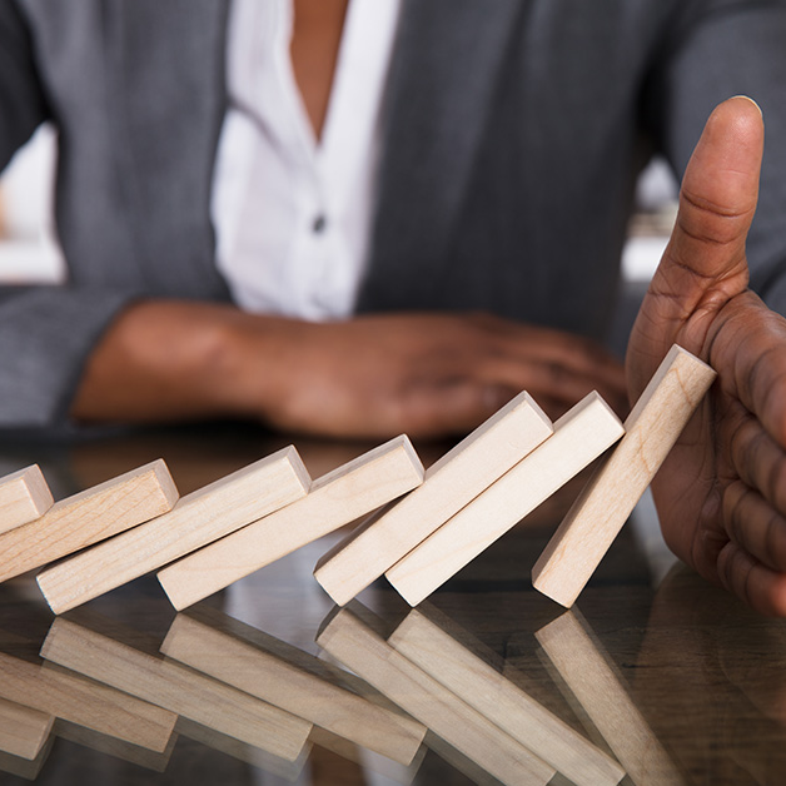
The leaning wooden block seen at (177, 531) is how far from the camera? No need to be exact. 43 cm.
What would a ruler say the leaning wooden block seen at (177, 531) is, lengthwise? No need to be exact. 8 cm.
